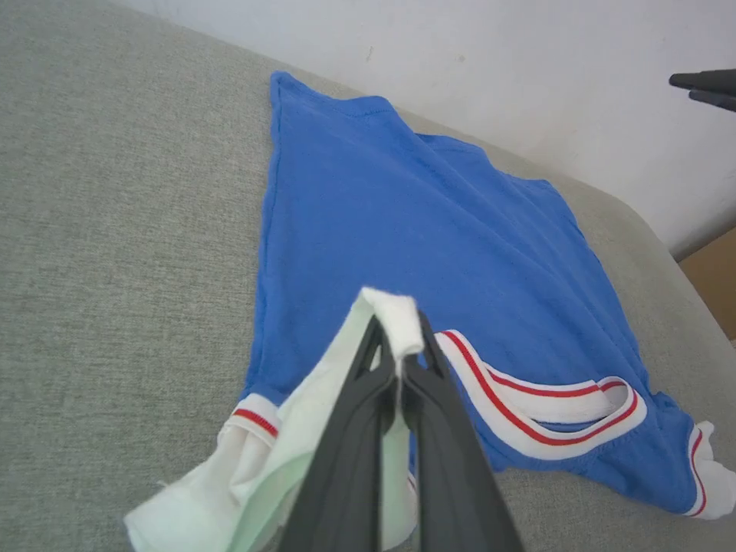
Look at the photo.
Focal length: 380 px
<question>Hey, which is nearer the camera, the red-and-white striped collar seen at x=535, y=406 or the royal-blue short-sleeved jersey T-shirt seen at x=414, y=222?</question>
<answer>red-and-white striped collar</answer>
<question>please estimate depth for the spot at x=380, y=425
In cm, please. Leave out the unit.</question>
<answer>7.3</answer>
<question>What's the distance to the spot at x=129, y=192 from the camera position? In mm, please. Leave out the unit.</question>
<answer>218</answer>
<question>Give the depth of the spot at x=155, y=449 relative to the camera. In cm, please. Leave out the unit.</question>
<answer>16.2</answer>
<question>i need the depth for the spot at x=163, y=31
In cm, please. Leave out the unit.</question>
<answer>33.6</answer>
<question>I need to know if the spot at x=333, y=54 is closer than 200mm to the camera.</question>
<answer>No.</answer>
